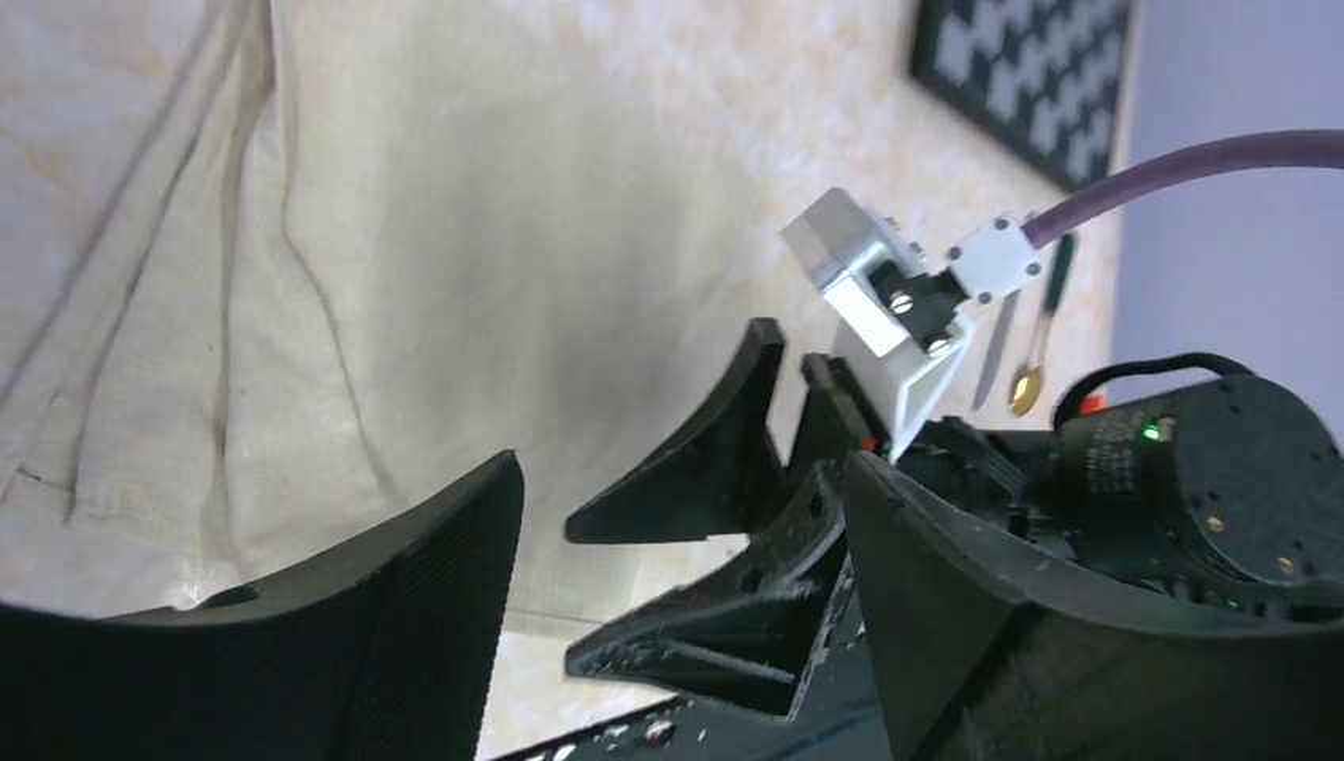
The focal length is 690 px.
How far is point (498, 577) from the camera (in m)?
0.13
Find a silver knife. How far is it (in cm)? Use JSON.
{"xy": [991, 360], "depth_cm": 58.2}
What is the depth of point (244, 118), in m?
0.24
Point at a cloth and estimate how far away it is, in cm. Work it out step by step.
Position in the image: (403, 284)
Edges: (60, 304), (748, 313)
Span in the image = sqrt((748 - 60)^2 + (313 - 304)^2) = 688 px
Real span ≈ 30.0 cm
Distance from the camera = focal length * real span / span in the image = 690 * 30.0 / 688 = 30.1 cm
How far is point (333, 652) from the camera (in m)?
0.07
